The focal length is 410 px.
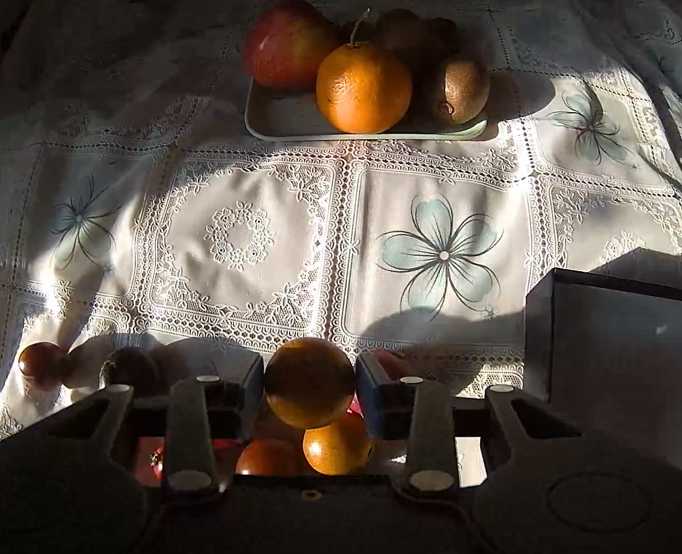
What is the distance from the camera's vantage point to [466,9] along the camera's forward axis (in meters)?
0.36

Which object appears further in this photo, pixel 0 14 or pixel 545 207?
pixel 0 14

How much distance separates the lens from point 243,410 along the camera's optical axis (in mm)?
99

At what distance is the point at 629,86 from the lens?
0.29 metres

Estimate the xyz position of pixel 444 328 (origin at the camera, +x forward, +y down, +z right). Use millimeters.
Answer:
(238, 30, 61)

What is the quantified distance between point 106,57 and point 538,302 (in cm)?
46.0

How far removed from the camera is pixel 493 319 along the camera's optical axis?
23.3 cm

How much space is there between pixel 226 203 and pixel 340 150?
8.4cm

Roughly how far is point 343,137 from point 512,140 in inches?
4.99

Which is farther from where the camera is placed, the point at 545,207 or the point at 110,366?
the point at 545,207

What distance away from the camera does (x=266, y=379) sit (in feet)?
0.42

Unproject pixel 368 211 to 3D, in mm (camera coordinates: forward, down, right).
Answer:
(255, -40, 17)

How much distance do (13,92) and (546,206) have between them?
0.61m

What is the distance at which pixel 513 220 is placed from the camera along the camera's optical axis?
24.1 cm

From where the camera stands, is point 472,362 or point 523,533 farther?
point 472,362

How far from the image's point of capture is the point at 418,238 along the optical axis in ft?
0.81

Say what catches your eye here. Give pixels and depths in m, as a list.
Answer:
- small orange fruit (310,381): 0.125 m
- apple (286,45): 0.254 m
- tray (286,122): 0.295 m

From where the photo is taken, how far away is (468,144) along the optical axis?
0.937 ft
